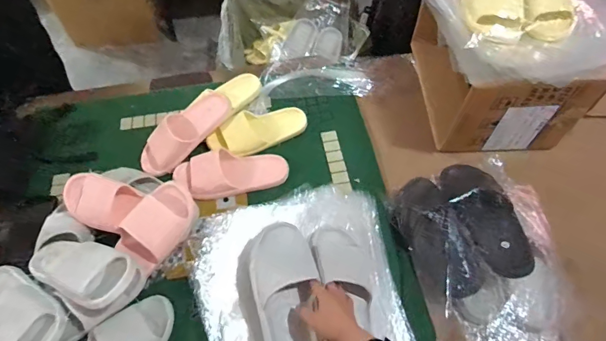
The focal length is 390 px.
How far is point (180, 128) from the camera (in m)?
0.906
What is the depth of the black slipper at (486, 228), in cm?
76.4
